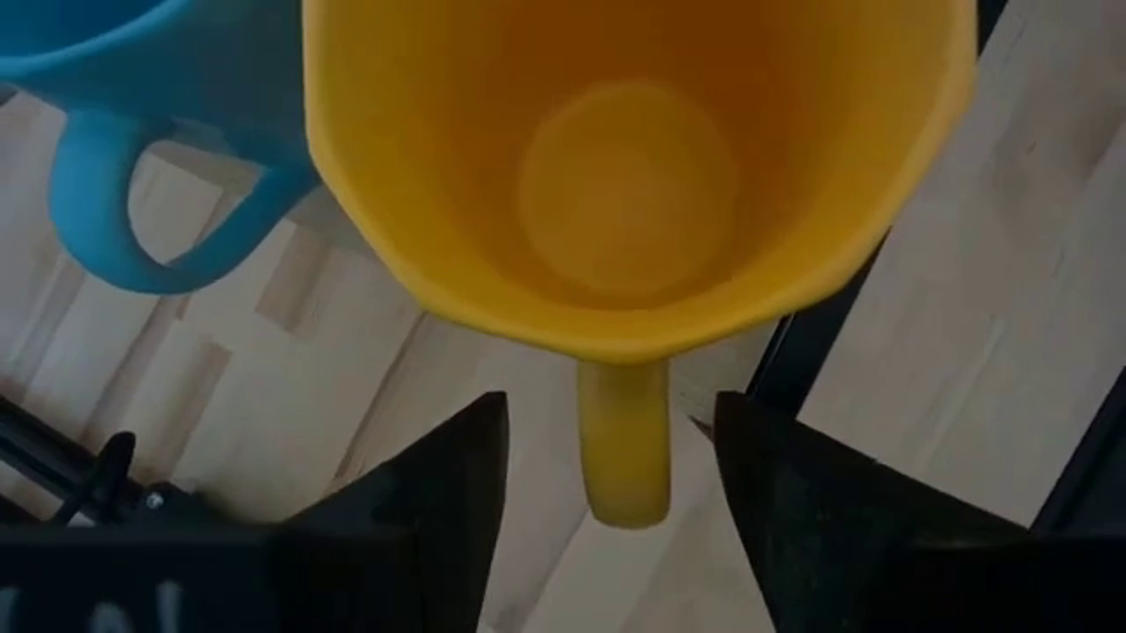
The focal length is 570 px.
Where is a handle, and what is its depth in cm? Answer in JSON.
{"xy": [623, 389], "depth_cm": 8.8}
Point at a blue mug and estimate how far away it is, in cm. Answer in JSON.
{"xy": [159, 69], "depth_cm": 8.9}
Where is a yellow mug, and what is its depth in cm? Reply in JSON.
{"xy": [623, 169], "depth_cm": 15.5}
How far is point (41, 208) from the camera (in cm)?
35.9
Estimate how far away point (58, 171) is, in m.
0.095
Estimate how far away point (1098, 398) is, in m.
0.294
